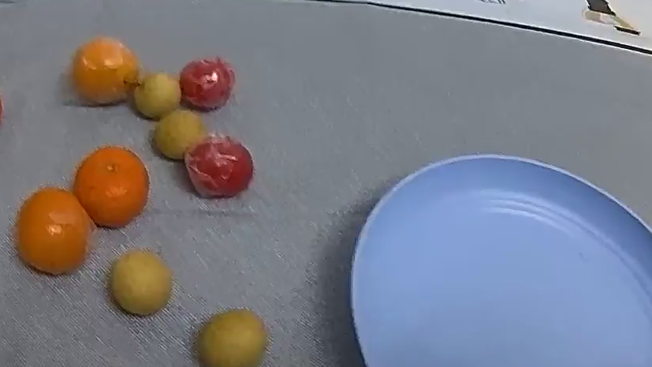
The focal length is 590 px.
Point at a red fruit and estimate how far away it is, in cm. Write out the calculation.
Location: (221, 168)
Edges: (185, 166), (253, 166)
Apparent size = 253 - 185 = 68 px
Real size ≈ 3.4 cm
Depth = focal length × real size / apparent size = 590 × 3.4 / 68 = 29.5 cm
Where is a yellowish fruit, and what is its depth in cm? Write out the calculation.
Location: (230, 339)
Edges: (196, 347), (267, 339)
Apparent size = √((267 - 196)² + (347 - 339)²) = 71 px
Real size ≈ 2.9 cm
Depth = focal length × real size / apparent size = 590 × 2.9 / 71 = 24.1 cm
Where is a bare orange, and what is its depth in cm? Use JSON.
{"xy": [112, 179], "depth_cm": 25.5}
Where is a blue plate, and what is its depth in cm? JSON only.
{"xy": [501, 278], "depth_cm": 28.9}
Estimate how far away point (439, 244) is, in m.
0.29
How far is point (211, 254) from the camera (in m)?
0.27
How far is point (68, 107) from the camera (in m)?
0.31
